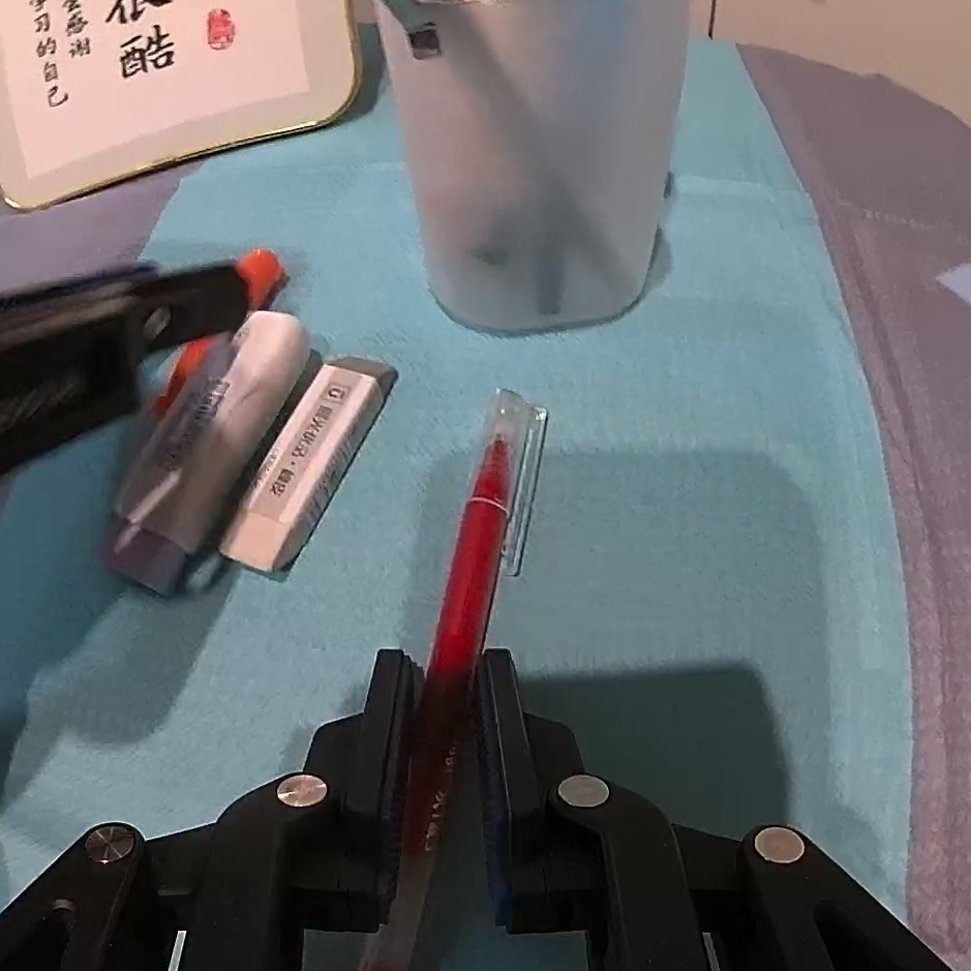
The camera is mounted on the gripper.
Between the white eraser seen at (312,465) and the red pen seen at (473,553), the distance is 0.042m.
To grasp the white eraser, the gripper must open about 0.019m.
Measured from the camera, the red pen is 0.137m away.
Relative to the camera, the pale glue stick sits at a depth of 0.145m.
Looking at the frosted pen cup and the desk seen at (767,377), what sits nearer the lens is the frosted pen cup.
